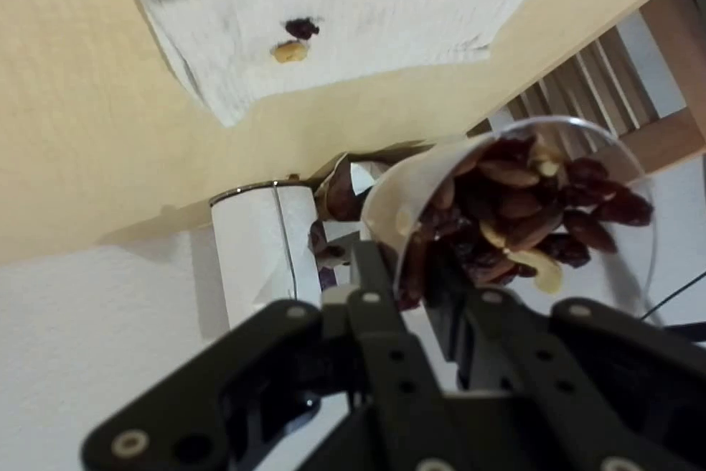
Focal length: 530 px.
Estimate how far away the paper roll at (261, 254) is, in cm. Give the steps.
True size ~ 13.8 cm
Edge pixels: (219, 262), (309, 247)
Size in the image = sqrt((309 - 219)**2 + (262 - 247)**2) = 91 px
Depth = focal length * true size / size in the image = 530 * 13.8 / 91 = 80.4 cm
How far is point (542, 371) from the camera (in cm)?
9.3
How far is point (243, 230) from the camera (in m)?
0.76
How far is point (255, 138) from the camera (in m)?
0.54
